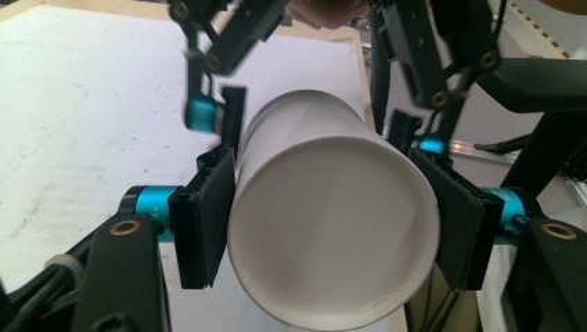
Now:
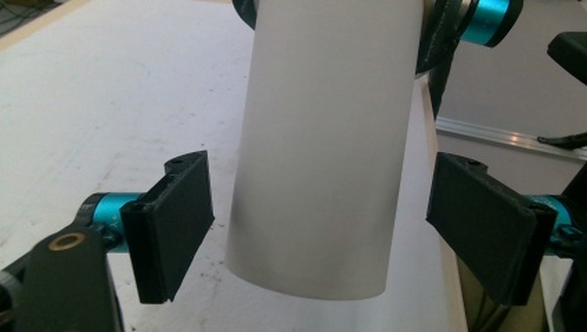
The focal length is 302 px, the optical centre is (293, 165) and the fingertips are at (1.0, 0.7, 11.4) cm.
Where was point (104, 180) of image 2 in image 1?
[31, 215]
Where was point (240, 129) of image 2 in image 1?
[185, 153]
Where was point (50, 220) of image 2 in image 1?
out of view
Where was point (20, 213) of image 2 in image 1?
out of view
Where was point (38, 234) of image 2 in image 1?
out of view
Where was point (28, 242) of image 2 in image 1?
out of view
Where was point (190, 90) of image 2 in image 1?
[132, 113]
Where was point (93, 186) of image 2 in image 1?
[18, 222]
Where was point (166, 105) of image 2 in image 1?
[106, 130]
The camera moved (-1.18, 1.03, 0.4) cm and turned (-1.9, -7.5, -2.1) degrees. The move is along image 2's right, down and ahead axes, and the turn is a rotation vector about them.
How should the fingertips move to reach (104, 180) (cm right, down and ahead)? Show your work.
Match in image 1: (31, 215)
Lens distortion: small
With the camera's turn undone = (31, 215) rotated by (1.9, 7.5, 2.1) degrees = (93, 193)
Shift in y = 193 - 180 = 13 px
Pixels from centre = 193 - 165 = 28 px
Depth = (focal length × move down - pixels from centre × move ahead) / shift = (302 × 1.03 - 28 × 0.4) / 13 = (311.06 - 11.2) / 13 = 299.86 / 13 = 23.1 cm
Right of the camera ≈ -14.6 cm
Down from the camera ≈ 1.1 cm
Offset = (right, down, depth) - fingertips = (-14.6, 1.1, 23.1) - (1.0, 0.7, 11.4) = (-15.6, 0.4, 11.7) cm
Between the fingers? no
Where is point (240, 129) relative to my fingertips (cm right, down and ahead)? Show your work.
Match in image 1: (185, 153)
Lens distortion: small
With the camera's turn undone = (185, 153) rotated by (1.9, 7.5, 2.1) degrees = (228, 140)
Shift in x = 228 - 240 = -12 px
Pixels from centre = 228 - 293 = -65 px
Depth = (focal length × move right - pixels from centre × move ahead) / shift = (302 × (-1.18) - (-65) × 0.4) / (-12) = (-356.36 - (-26)) / (-12) = -330.36 / (-12) = 27.5 cm
Right of the camera = (x - centre x) × depth / focal length = (240 - 293) × 27.5 / 302 = -4.8 cm
Down from the camera = (y - centre y) × depth / focal length = (129 - 165) × 27.5 / 302 = -3.3 cm
Offset = (right, down, depth) - fingertips = (-4.8, -3.3, 27.5) - (1.0, 0.7, 11.4) = (-5.8, -4.0, 16.1) cm
Between the fingers? no
